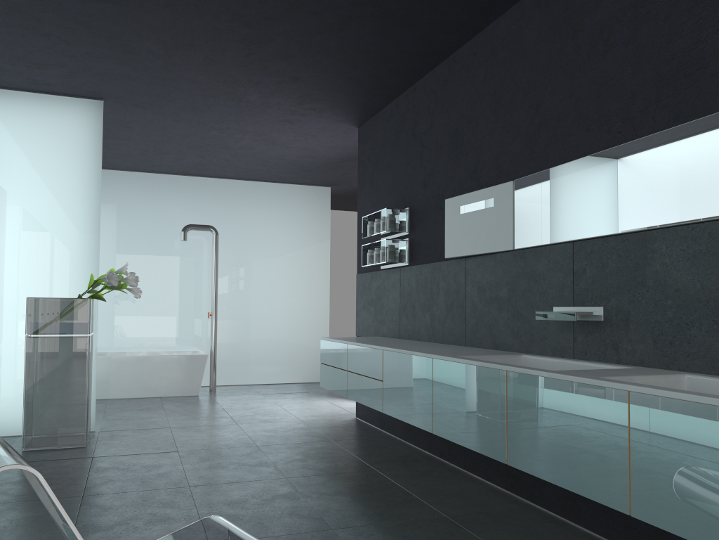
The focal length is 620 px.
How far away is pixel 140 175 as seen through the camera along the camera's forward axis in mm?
10907

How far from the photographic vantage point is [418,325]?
634cm

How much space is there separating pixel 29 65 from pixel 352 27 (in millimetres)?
3324

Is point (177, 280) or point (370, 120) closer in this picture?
point (370, 120)

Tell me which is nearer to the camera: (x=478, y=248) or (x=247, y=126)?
(x=478, y=248)

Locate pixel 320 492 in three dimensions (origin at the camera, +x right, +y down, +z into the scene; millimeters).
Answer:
(-298, 1596, 4762)

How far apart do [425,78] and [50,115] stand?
4177mm

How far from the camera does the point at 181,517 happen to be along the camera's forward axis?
4180 mm

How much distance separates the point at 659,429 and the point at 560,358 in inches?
65.1

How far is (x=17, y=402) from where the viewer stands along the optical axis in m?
6.74

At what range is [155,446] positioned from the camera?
6.32 meters

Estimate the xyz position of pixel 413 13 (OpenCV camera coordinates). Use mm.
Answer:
(439, -2177, 5027)

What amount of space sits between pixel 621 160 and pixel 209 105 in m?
5.12

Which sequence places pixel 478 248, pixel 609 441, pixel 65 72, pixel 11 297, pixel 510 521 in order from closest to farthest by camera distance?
1. pixel 609 441
2. pixel 510 521
3. pixel 478 248
4. pixel 65 72
5. pixel 11 297

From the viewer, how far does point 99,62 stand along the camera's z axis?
20.0 ft

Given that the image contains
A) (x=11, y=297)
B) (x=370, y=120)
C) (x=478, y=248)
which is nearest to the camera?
(x=478, y=248)

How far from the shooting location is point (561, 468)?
3.09m

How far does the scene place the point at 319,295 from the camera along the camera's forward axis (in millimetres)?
11950

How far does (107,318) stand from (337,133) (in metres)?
5.26

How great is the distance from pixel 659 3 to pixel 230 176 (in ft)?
28.6

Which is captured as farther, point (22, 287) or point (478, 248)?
point (22, 287)

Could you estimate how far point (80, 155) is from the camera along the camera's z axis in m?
7.05

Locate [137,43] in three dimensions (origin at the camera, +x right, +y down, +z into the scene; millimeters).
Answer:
(-2015, -2170, 5645)
